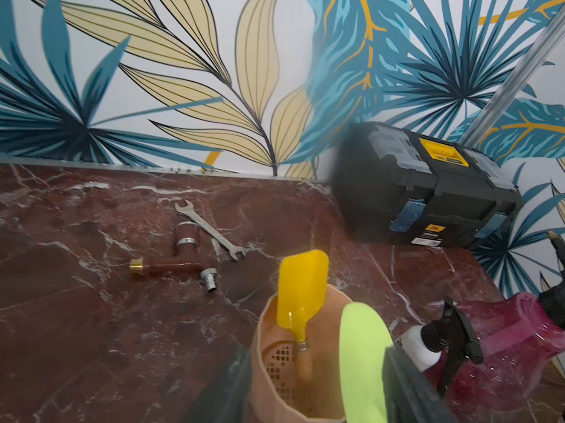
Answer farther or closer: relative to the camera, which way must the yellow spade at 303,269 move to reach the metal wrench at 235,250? Farther
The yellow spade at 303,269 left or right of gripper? Left
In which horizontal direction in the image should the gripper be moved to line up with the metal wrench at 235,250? Left
